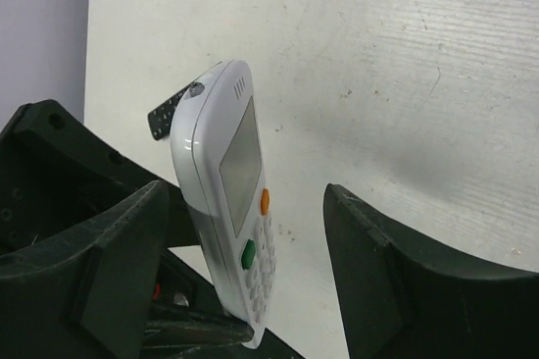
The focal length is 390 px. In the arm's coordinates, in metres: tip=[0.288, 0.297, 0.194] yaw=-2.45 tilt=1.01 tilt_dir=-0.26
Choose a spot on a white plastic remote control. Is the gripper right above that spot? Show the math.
White plastic remote control: pixel (216, 142)
Going straight down, the gripper lands at: (244, 190)
Offset right in the picture ≈ 0.014 m (as if seen from straight overhead; perspective puts the point's pixel left of the landing spot)
Offset up in the picture ≈ 0.022 m
Picture right, in the arm's axes = (cos(yaw), sin(yaw)) = (cos(-2.45), sin(-2.45)) = (-0.770, -0.638)
Picture up, in the arm's axes = (-sin(yaw), cos(yaw)) = (0.638, -0.770)
Move = offset right × picture right + offset up × picture up = 0.014 × (-0.770, -0.638) + 0.022 × (0.638, -0.770) = (0.003, -0.026) m
Target = tip + move = (0.288, 0.297) + (0.003, -0.026) = (0.291, 0.271) m
Distance to move = √(0.003² + (-0.026)²) = 0.026 m
Lined up (within 0.02 m)? 0.026 ≥ 0.02, so no
